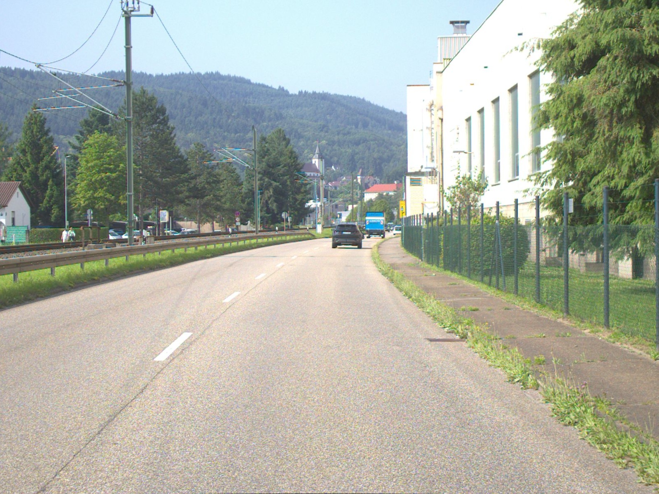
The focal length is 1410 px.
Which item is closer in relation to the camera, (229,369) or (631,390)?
(631,390)

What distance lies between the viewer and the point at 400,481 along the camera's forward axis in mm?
8409

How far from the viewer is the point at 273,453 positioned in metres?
9.49

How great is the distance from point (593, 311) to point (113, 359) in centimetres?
826

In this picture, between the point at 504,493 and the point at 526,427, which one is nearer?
the point at 504,493

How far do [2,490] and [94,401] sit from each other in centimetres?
403

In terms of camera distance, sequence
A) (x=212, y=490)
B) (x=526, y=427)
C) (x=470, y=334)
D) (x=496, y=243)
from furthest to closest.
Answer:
(x=496, y=243) > (x=470, y=334) > (x=526, y=427) > (x=212, y=490)

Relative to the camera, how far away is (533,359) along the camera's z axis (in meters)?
15.2

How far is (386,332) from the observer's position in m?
20.2

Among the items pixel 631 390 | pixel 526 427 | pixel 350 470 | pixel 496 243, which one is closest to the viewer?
pixel 350 470

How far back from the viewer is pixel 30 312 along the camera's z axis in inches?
921

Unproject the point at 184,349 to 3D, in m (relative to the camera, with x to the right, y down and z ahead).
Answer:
(-1.76, 1.23, 17.06)

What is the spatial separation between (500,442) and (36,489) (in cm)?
355

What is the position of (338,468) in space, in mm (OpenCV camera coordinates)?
(57, 1384, 8886)

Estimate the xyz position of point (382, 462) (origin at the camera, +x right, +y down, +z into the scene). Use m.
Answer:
(0.34, 1.39, 9.17)

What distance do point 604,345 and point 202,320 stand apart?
739cm

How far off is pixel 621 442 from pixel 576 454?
318 millimetres

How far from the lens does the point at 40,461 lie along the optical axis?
29.2 feet

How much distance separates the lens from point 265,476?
28.1 feet

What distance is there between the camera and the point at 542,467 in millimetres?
9058

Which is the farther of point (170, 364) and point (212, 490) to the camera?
point (170, 364)

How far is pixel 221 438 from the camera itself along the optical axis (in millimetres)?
10098

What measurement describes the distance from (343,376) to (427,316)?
9.75 m
